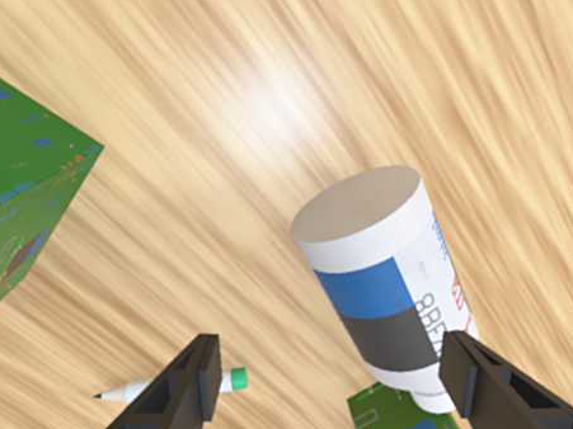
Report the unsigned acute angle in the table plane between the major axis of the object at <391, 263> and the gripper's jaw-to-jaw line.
64 degrees
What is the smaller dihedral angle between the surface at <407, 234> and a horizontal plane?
22 degrees
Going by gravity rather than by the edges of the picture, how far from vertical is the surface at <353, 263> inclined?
67 degrees
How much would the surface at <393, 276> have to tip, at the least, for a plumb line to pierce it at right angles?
1 degree
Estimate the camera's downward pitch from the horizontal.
69 degrees
